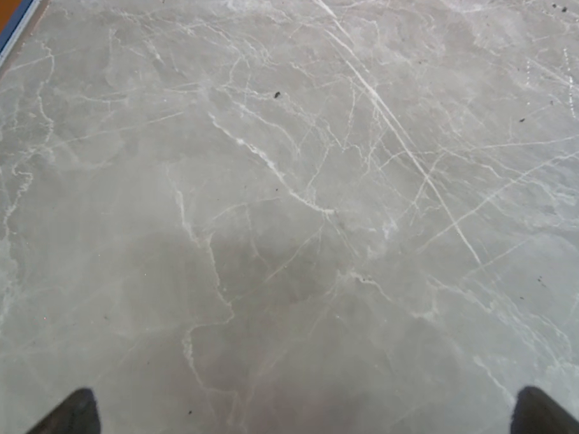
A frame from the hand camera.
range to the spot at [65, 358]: 20 centimeters
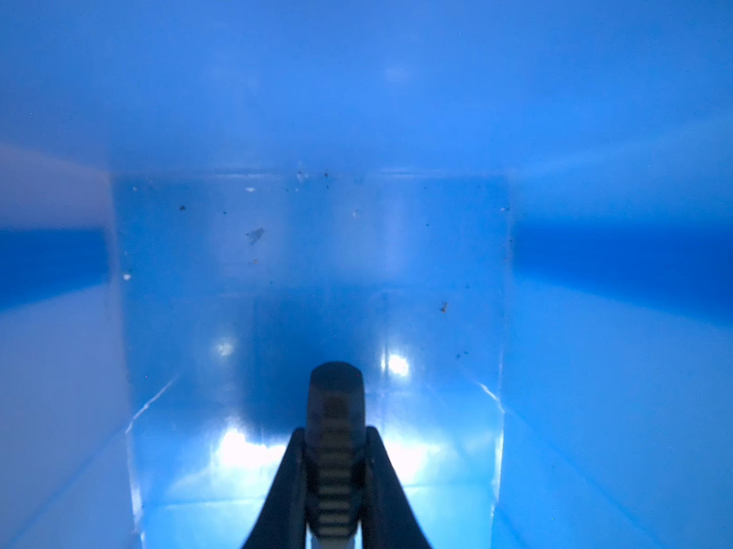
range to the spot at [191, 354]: 10 centimeters
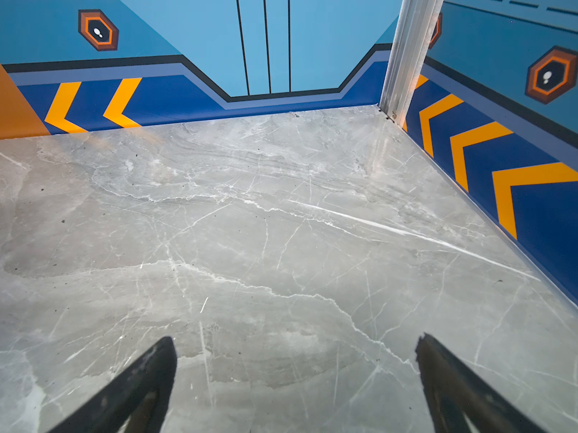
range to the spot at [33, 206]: 27 centimeters
